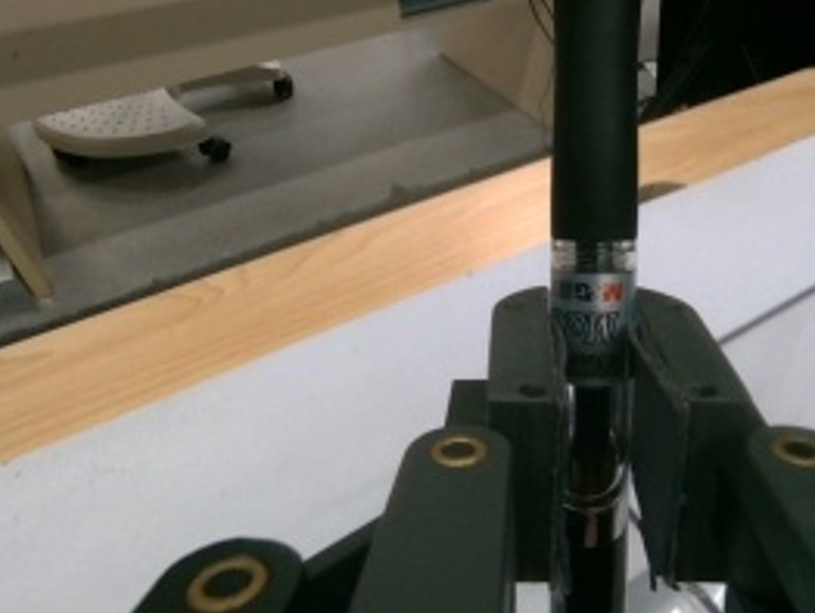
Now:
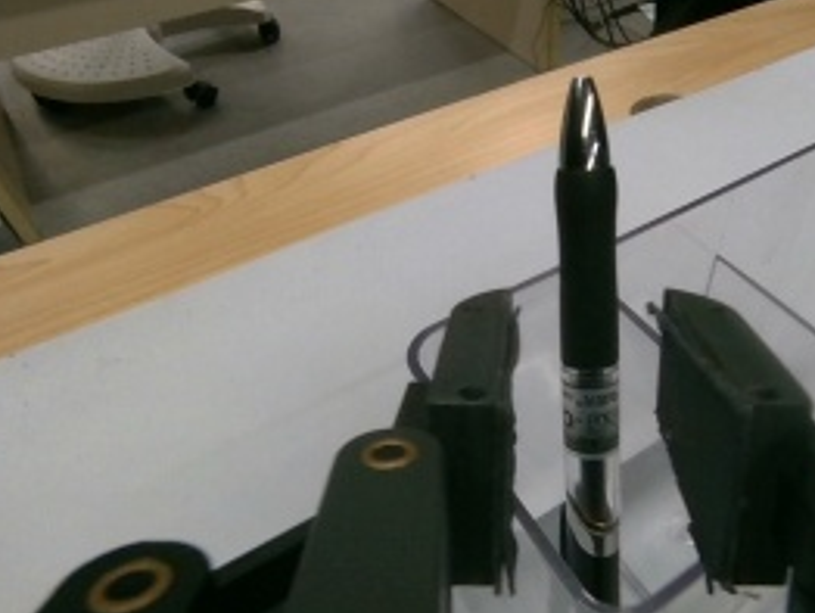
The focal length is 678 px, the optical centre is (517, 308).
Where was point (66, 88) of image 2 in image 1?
[85, 144]
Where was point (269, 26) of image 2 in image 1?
[283, 83]
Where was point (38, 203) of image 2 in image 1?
[51, 256]
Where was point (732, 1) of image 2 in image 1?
[735, 64]
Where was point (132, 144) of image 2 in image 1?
[145, 198]
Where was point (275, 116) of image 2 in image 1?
[286, 171]
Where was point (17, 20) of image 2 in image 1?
[40, 82]
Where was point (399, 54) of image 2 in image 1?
[410, 110]
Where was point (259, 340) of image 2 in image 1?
[253, 450]
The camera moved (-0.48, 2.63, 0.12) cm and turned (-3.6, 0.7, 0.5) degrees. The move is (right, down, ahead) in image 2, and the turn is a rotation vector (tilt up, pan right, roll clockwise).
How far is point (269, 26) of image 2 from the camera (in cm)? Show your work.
In image 1: (283, 83)
Lens distortion: small
Corrected for the turn = (283, 83) rotated by (3.6, -0.7, -0.5) degrees = (266, 36)
Disparity in y = 36 - 26 = 10 px
Pixels from centre = 36 - 308 = -272 px
Depth = (focal length * move down - pixels from centre * move ahead) / disparity = (678 * 2.63 - (-272) * 0.12) / 10 = (1783.14 - (-32.64)) / 10 = 1815.78 / 10 = 181.6 cm
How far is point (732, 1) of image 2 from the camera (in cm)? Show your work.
In image 1: (735, 64)
Lens distortion: small
Corrected for the turn = (735, 64) rotated by (3.6, -0.7, -0.5) degrees = (729, 14)
Disparity in y = 14 - 1 = 13 px
Pixels from centre = 14 - 308 = -294 px
Depth = (focal length * move down - pixels from centre * move ahead) / disparity = (678 * 2.63 - (-294) * 0.12) / 13 = (1783.14 - (-35.28)) / 13 = 1818.42 / 13 = 139.9 cm
